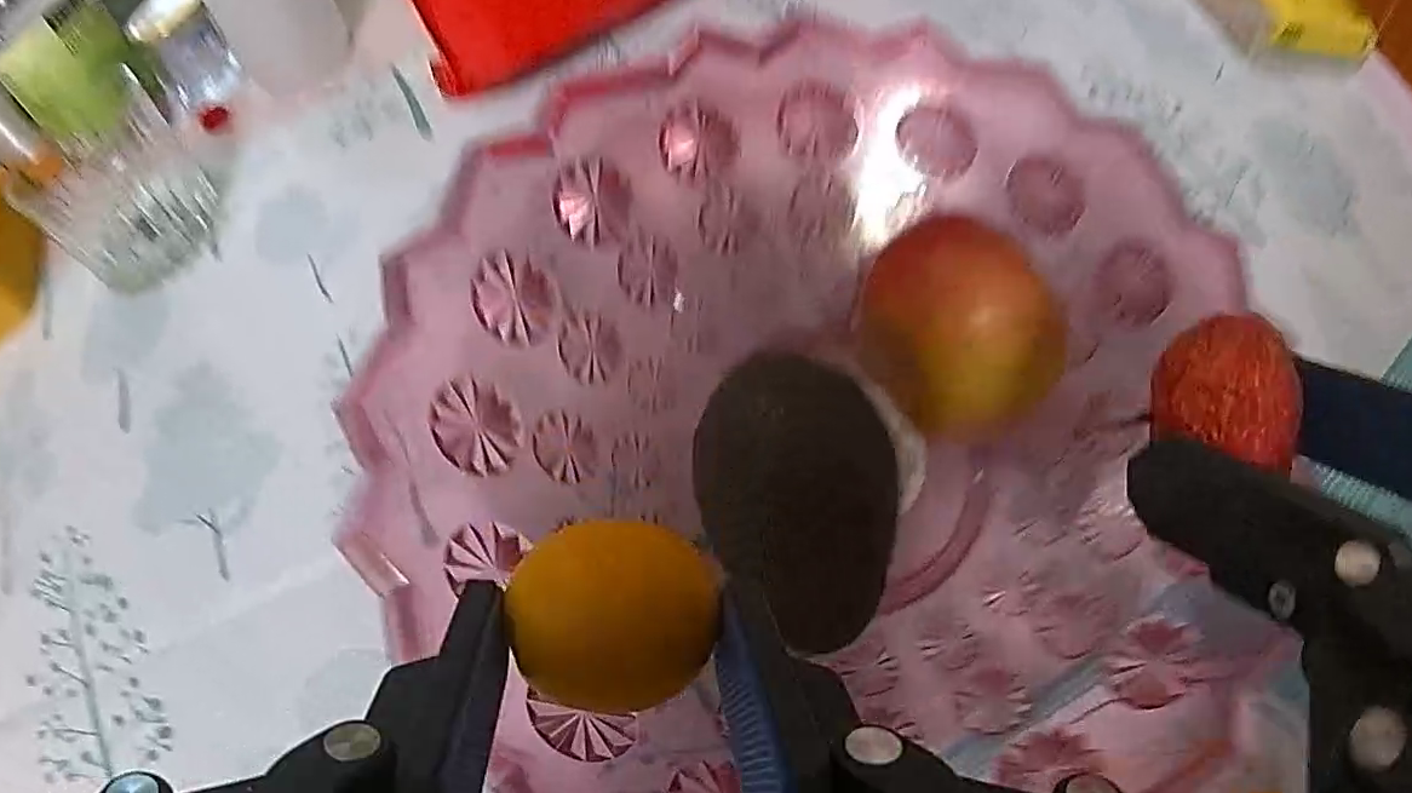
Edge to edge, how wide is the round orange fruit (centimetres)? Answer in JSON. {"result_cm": 3}
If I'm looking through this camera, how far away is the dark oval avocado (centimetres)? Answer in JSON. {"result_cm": 18}
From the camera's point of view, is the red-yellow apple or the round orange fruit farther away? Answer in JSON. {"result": "red-yellow apple"}
